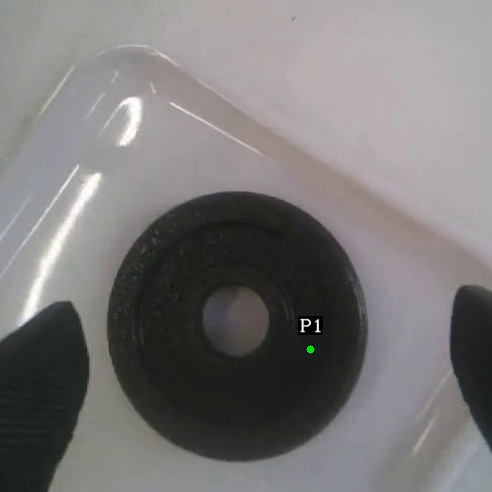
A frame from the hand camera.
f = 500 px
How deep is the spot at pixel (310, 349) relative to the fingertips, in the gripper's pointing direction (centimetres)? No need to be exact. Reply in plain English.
I'd say 5 centimeters.
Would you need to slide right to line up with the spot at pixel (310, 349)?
Yes
